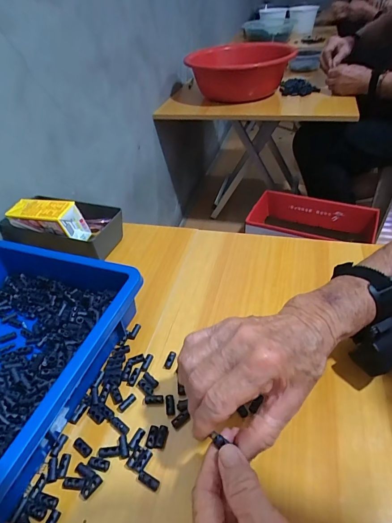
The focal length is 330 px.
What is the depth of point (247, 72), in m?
1.02
